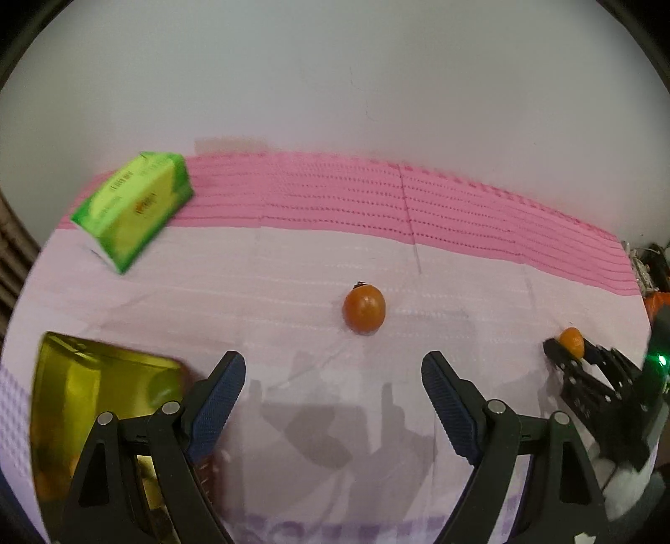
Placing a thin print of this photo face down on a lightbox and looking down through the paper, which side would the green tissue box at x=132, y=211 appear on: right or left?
Right
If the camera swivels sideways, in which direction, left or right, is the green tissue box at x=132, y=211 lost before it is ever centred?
Right
